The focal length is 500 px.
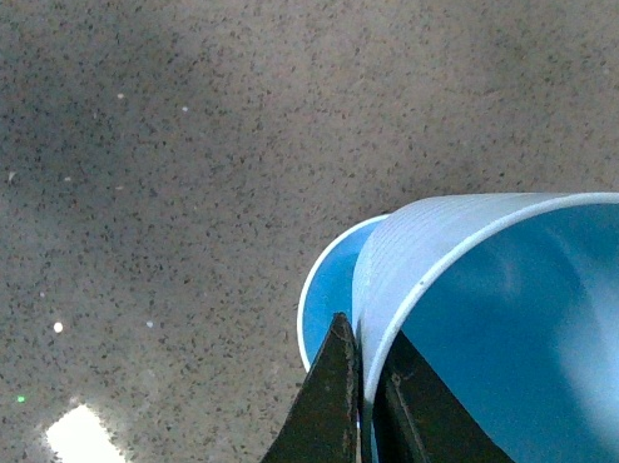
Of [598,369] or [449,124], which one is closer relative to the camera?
[598,369]

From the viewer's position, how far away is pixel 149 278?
24.2 cm

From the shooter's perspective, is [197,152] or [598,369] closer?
[598,369]

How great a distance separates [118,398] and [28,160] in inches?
4.83

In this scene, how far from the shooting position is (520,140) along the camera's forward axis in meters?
0.258

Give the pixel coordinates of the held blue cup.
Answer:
[519,320]

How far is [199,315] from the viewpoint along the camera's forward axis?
9.50 inches

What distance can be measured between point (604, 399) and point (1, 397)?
0.244 m

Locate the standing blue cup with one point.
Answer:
[322, 309]

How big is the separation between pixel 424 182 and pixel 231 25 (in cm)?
12.9

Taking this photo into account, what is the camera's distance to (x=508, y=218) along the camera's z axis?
0.242ft

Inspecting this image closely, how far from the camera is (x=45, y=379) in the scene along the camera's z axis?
0.235 meters

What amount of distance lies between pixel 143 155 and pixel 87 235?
0.047 m

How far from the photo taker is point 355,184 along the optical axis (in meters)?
0.251

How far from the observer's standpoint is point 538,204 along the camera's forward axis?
0.073m

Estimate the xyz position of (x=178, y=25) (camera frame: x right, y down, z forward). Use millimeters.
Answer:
(-67, -107, 254)

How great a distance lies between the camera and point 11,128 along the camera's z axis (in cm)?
24.5

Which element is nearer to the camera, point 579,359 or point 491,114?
point 579,359

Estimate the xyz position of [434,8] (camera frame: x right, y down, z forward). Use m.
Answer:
(0.067, -0.121, 0.263)
